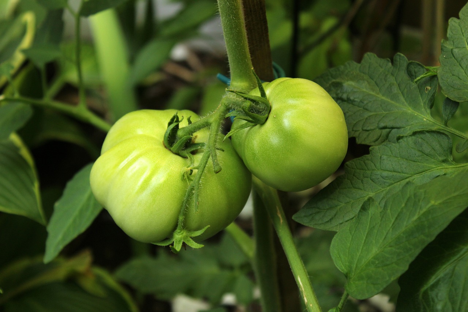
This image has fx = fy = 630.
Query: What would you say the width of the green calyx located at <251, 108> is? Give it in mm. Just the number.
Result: 29
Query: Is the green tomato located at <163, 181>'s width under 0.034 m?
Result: no
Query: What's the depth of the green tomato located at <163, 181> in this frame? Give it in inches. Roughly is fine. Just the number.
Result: 12
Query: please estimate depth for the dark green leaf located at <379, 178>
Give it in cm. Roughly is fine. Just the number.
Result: 30
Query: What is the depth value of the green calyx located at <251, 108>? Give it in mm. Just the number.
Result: 299
